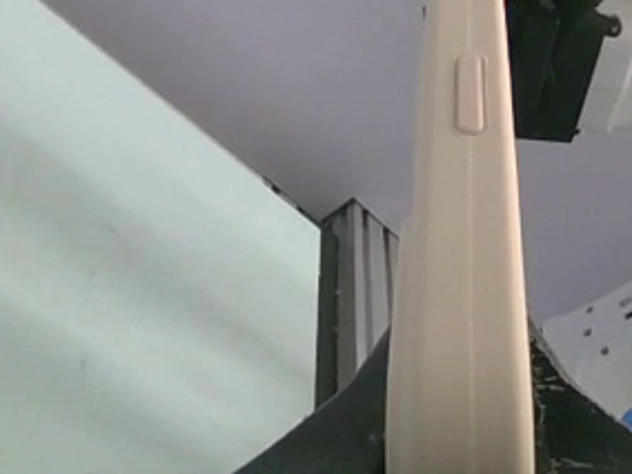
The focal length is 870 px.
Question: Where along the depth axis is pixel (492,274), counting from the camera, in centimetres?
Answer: ~8.2 cm

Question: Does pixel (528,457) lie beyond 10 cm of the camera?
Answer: Nope

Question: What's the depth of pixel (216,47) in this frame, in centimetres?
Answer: ~74.7 cm

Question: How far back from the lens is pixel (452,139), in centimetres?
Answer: ~9.5 cm

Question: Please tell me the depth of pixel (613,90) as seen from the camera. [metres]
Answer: ~0.355 m

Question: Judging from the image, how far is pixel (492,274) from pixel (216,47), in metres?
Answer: ~0.691 m

